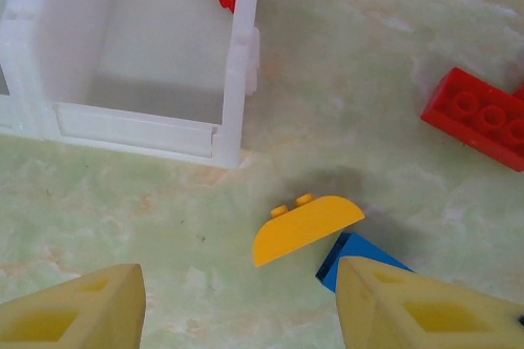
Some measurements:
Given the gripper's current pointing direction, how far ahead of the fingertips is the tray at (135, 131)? 137 mm
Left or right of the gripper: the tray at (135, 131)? Left
